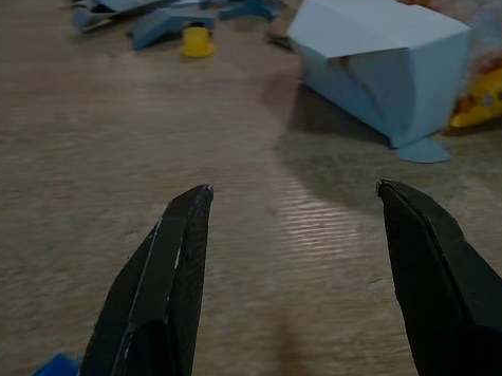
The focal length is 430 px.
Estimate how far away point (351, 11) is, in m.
0.24
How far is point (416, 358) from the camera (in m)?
0.08
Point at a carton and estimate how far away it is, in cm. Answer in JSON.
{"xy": [380, 61], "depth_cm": 21.9}
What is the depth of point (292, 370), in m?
0.14
